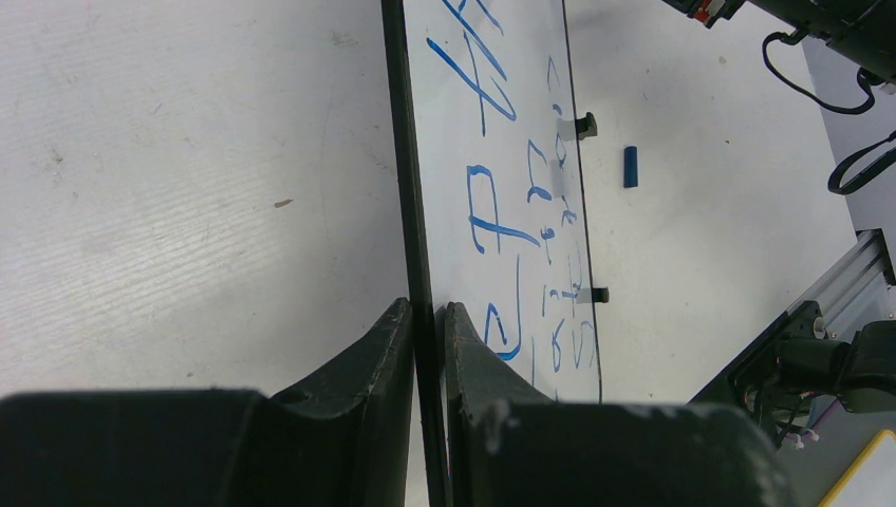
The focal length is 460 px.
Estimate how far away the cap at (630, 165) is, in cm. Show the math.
Real size ~ 4.2 cm
Endpoints: (630, 146), (630, 188)
Size in the image = 188 - 146 = 42 px
Distance from the camera = focal length * real size / size in the image = 460 * 4.2 / 42 = 46.0 cm
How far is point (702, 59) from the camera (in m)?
0.515
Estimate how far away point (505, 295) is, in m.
0.198
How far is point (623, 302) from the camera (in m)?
0.448
